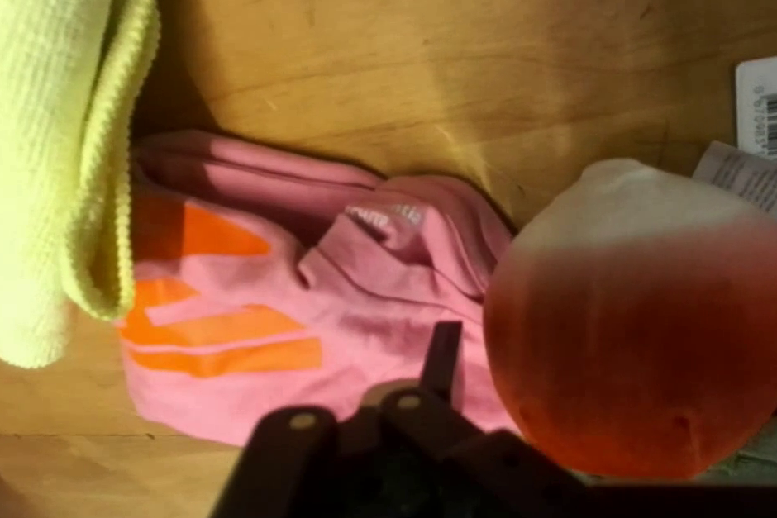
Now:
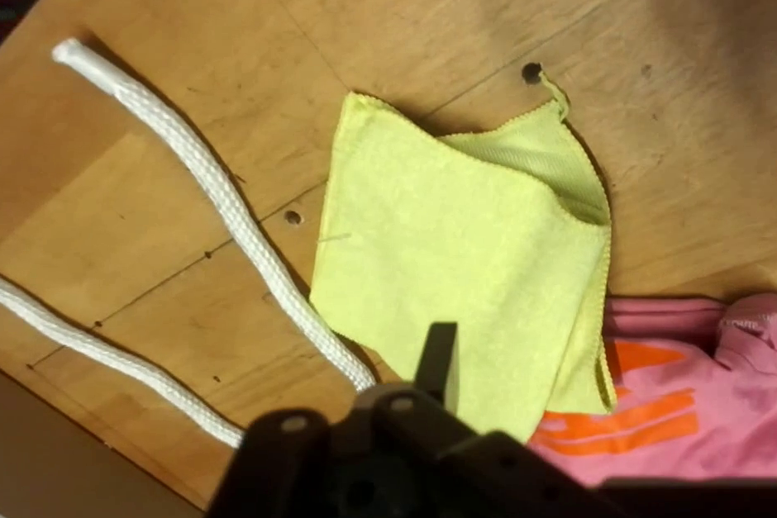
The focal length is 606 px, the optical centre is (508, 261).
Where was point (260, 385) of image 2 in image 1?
out of view
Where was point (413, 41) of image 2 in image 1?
out of view
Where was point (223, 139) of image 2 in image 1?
out of view
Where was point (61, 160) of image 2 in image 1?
out of view
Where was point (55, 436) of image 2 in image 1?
out of view
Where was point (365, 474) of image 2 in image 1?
on the gripper
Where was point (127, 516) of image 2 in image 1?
out of view
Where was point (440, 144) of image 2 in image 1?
out of view
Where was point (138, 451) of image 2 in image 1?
out of view
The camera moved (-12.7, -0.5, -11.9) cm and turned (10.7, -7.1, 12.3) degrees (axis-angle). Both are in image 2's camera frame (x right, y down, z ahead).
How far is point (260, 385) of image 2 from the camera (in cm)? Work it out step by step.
Same point in image 1: out of view, so can't triangulate
Depth by eye ≈ 43.1 cm
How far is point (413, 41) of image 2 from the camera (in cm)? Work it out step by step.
Same point in image 1: out of view, so can't triangulate
Depth by eye ≈ 27.0 cm
